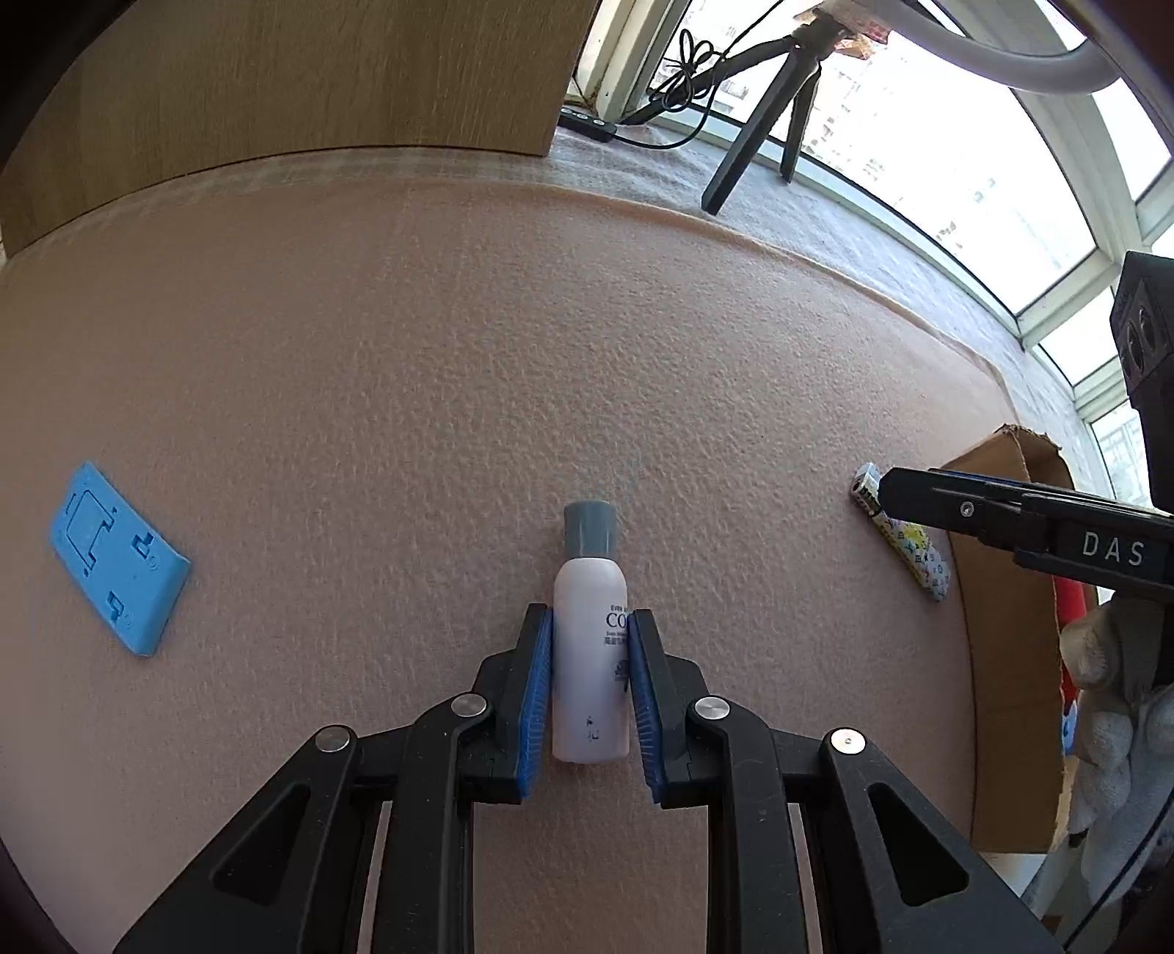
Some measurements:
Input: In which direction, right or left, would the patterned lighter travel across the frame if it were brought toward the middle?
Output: left
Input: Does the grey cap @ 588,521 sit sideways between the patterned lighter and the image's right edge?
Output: no
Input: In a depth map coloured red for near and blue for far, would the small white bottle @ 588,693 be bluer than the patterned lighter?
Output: no
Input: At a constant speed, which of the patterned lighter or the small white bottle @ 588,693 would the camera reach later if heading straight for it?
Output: the patterned lighter
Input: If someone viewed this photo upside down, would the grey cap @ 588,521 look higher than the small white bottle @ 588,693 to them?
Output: no
